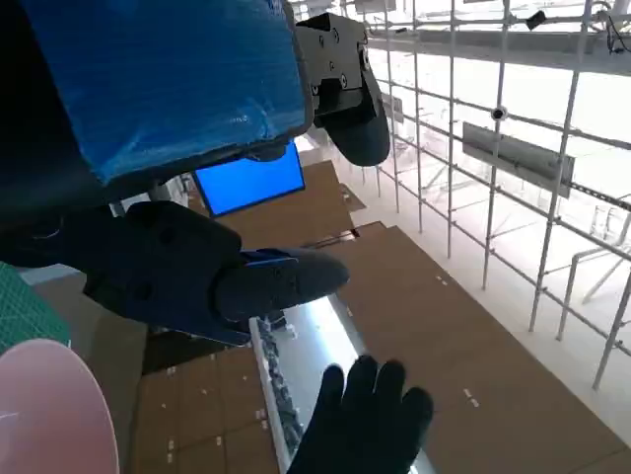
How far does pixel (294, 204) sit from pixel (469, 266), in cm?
They're about 189.3 cm apart.

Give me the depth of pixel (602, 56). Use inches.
Somewhere near 91.9 in.

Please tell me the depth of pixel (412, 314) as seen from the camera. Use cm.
The camera is 305.2 cm from pixel (412, 314).

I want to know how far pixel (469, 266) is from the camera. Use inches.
The depth is 150.1 in.

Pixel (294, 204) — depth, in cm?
I'd say 415.6 cm.

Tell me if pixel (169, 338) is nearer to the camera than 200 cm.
No

